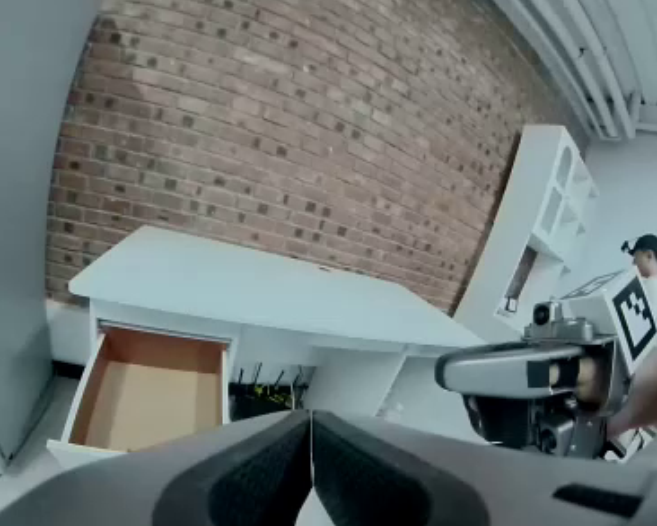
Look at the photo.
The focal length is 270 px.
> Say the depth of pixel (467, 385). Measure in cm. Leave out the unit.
17.1
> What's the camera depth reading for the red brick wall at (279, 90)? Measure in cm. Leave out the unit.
96.5
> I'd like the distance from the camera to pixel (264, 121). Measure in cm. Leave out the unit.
98.1
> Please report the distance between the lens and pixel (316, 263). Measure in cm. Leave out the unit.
126.7
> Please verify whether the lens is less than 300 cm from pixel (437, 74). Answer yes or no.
Yes
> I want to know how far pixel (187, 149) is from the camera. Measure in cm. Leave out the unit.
90.2
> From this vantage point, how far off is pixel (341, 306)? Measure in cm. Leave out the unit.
83.1
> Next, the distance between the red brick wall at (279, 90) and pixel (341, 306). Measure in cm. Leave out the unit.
85.6
